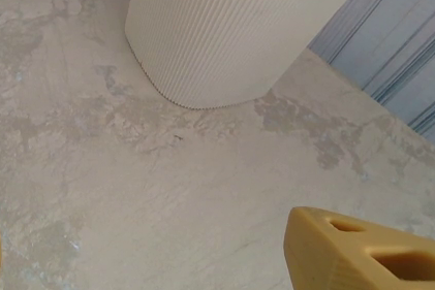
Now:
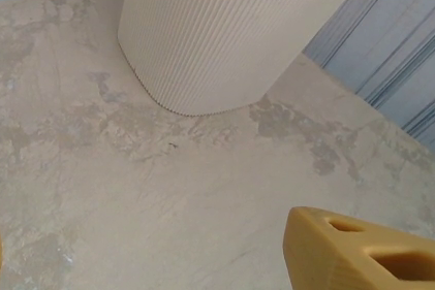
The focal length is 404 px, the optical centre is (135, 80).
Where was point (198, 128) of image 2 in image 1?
[204, 121]
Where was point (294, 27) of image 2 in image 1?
[300, 21]
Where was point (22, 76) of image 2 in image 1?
[30, 69]
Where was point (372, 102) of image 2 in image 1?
[378, 98]
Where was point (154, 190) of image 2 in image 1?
[159, 181]
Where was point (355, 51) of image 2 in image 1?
[362, 47]
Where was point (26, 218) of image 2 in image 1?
[34, 205]
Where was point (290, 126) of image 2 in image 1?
[295, 121]
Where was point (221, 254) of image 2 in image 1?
[224, 244]
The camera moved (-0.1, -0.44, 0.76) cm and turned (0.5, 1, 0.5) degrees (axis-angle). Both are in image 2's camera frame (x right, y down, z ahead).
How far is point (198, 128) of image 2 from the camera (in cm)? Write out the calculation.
In image 1: (204, 121)
Lens distortion: small
With the camera's turn undone = (204, 121) rotated by (-0.5, -1, -0.5) degrees = (197, 124)
Parallax in y = 124 − 128 = -4 px, too small to triangulate
Depth ≈ 51.3 cm
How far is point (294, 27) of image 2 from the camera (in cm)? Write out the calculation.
In image 1: (300, 21)
Lens distortion: small
With the camera's turn undone = (300, 21) rotated by (-0.5, -1, -0.5) degrees = (291, 24)
Parallax in x = 291 − 294 = -3 px, too small to triangulate
Depth ≈ 44.4 cm
